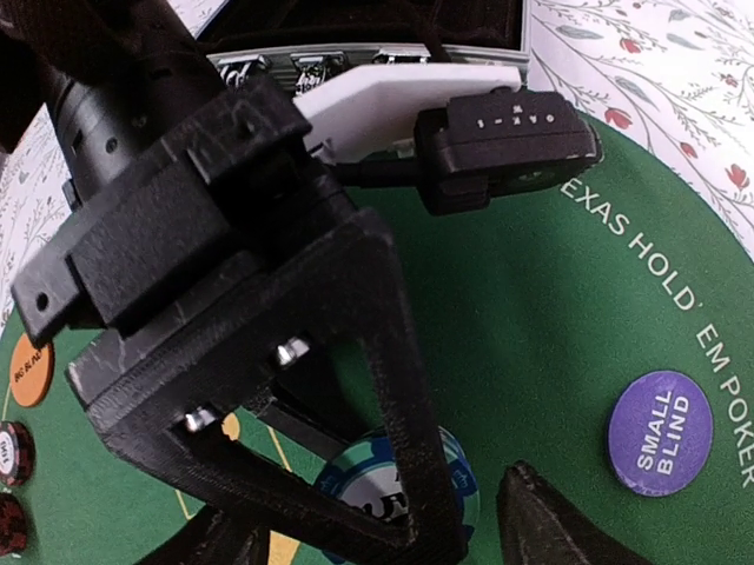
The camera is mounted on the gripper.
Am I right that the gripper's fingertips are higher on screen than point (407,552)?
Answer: yes
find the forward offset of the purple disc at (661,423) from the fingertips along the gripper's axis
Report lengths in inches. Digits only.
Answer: 0.7
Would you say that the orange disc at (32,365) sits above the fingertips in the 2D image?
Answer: yes
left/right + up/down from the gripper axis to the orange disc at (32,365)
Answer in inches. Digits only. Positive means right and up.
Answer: -8.2, -1.3
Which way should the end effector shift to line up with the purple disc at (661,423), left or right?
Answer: right
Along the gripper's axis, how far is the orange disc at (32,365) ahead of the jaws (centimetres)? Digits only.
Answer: 7.5
